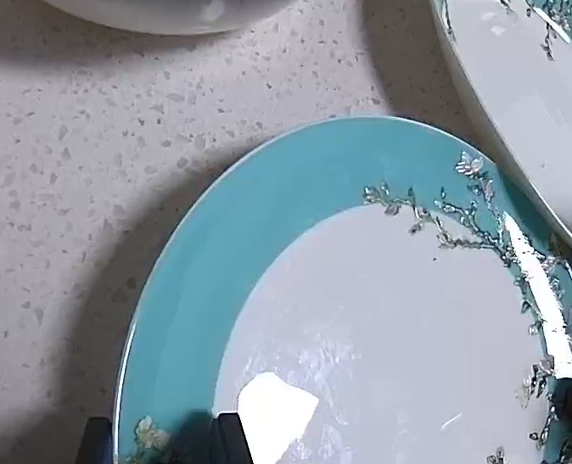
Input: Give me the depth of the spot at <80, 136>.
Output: The depth is 135 mm.
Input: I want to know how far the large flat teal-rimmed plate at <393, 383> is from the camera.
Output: 140 mm from the camera.
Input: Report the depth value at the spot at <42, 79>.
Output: 136 mm from the camera.
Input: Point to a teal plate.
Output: <554, 113>
